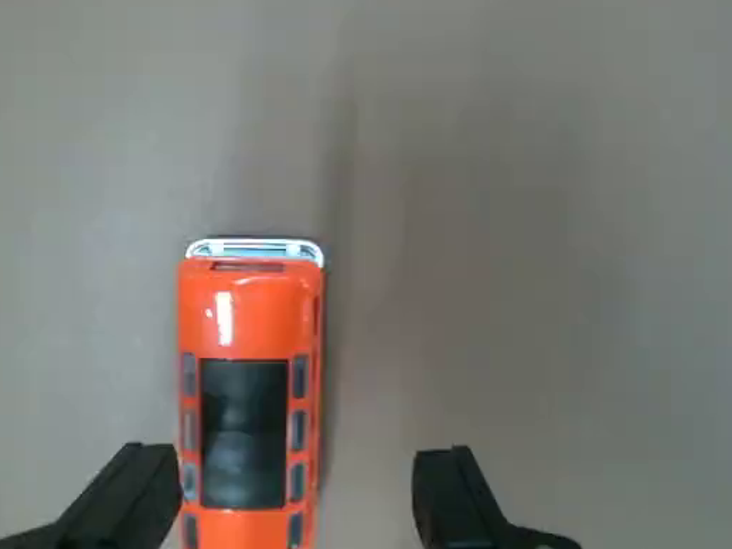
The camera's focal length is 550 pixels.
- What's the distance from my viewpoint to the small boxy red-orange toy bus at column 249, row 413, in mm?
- The estimated depth of the small boxy red-orange toy bus at column 249, row 413 from the camera is 172 mm.
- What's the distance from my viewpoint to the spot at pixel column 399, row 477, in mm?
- The estimated depth of the spot at pixel column 399, row 477 from the camera is 230 mm.
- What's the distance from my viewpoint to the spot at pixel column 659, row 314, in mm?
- The estimated depth of the spot at pixel column 659, row 314 from the camera is 235 mm.
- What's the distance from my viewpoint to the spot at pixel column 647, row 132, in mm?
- The estimated depth of the spot at pixel column 647, row 132 from the camera is 224 mm.
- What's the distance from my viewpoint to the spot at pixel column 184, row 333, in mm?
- The estimated depth of the spot at pixel column 184, row 333 from the camera is 171 mm.
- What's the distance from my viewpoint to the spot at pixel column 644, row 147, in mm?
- The estimated depth of the spot at pixel column 644, row 147 from the camera is 225 mm.
